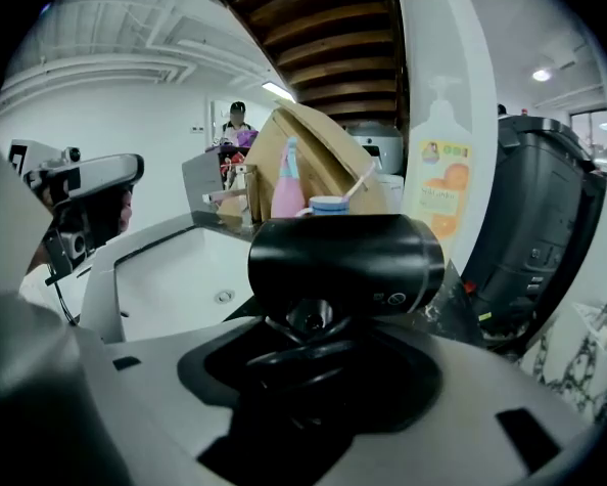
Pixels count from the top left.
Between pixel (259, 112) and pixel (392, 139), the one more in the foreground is pixel (392, 139).
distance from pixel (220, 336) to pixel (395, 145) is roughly 57.0 inches
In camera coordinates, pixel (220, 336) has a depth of 2.8 inches.
